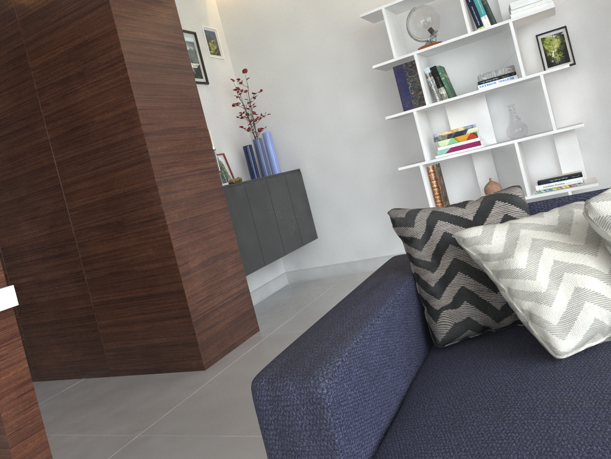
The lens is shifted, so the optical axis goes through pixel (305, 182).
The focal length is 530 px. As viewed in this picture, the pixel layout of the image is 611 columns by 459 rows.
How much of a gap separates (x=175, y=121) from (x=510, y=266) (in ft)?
7.08

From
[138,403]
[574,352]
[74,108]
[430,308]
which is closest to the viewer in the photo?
[574,352]

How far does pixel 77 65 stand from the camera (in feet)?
9.41

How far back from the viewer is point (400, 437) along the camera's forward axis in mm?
1054

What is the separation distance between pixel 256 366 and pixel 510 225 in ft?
5.44

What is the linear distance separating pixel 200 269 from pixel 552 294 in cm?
204

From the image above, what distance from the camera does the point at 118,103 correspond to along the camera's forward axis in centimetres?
277

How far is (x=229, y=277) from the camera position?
10.1 ft

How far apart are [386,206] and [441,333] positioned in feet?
8.56

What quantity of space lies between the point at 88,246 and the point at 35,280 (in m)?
0.54

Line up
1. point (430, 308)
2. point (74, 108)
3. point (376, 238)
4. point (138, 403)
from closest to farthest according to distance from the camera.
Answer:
point (430, 308) < point (138, 403) < point (74, 108) < point (376, 238)

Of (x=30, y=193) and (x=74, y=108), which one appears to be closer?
(x=74, y=108)

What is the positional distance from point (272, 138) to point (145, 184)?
1646 millimetres

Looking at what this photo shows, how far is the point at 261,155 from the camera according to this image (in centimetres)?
418

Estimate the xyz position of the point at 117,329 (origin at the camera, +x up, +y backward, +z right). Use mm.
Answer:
(-834, -2992, -1069)

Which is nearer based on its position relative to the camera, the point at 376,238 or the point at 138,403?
the point at 138,403

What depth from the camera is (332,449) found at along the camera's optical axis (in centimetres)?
95

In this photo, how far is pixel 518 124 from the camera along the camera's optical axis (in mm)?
3295

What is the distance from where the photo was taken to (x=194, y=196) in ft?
9.73

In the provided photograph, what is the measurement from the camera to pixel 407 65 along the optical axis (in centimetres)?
356

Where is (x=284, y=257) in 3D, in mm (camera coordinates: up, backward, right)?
(-632, -4456, -179)

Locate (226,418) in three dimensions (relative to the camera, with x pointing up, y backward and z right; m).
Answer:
(-0.94, -2.10, -0.31)

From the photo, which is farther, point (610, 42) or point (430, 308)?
point (610, 42)
